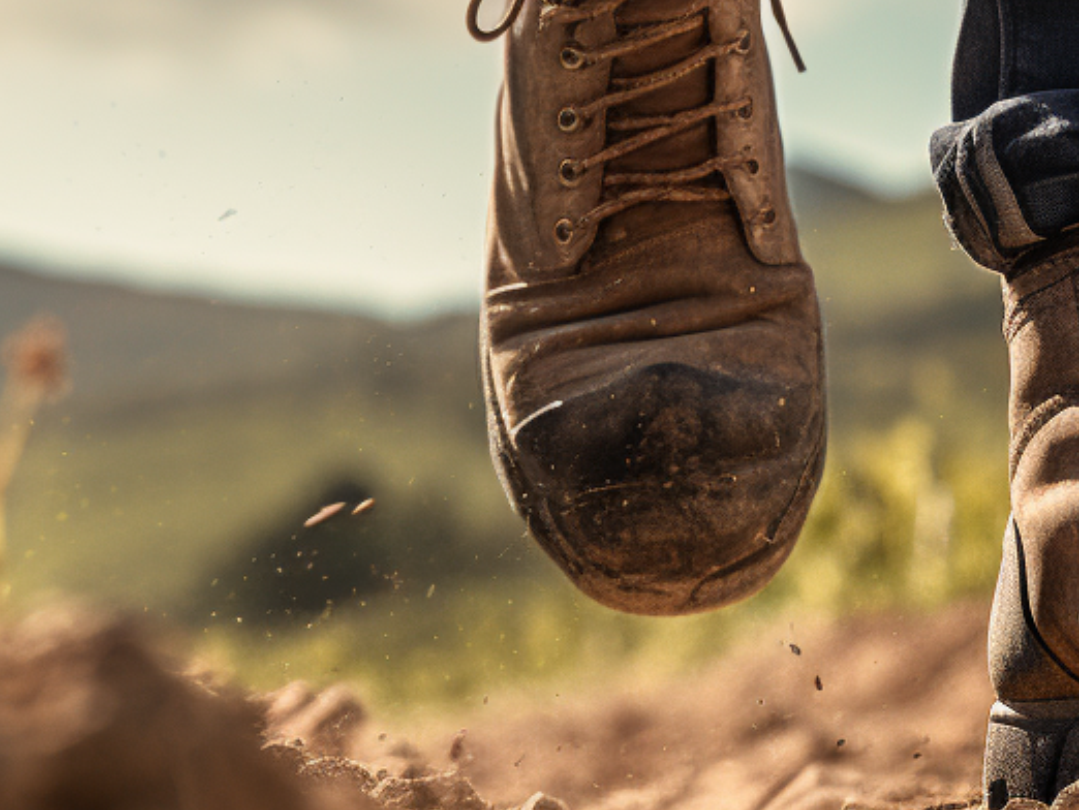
the boot toe cap located at (666, 482) aperture needed: 4.3 in
measured depth of the hiking boot located at (652, 234): 39.8 in
